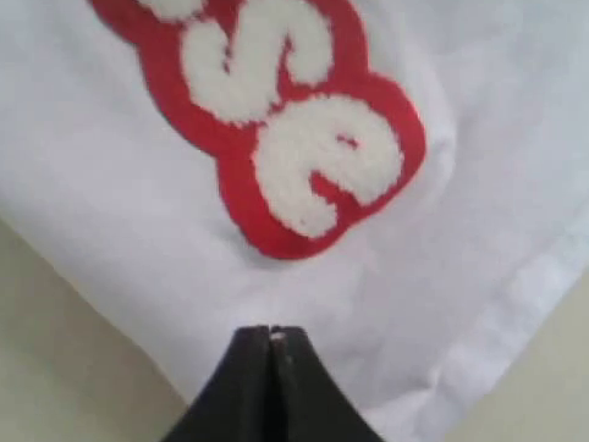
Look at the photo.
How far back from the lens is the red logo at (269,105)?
20.4 centimetres.
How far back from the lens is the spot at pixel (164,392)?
22.0 centimetres.
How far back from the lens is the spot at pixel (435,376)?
22.8 centimetres.
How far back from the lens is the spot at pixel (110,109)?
18.5 centimetres.
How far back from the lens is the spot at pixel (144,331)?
19.6 centimetres.
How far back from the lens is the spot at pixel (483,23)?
22.0 centimetres.
